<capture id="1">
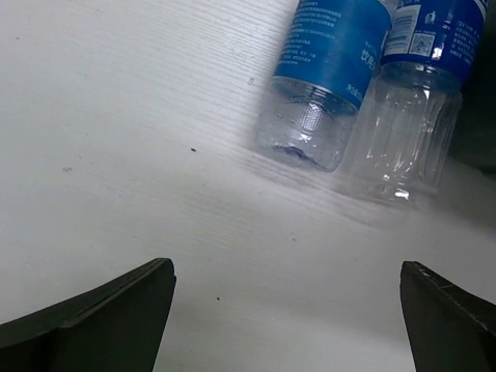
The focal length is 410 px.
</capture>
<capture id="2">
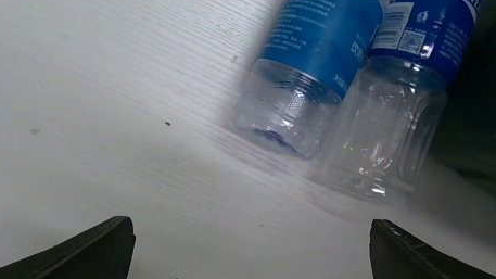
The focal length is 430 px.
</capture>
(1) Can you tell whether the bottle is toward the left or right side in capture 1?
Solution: Right
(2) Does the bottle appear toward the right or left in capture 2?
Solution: Right
